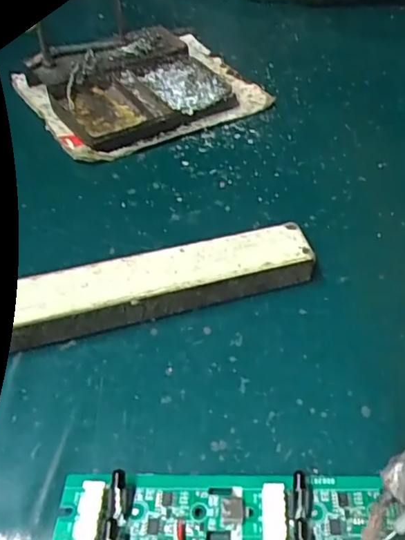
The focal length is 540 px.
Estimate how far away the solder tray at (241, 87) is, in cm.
38.3
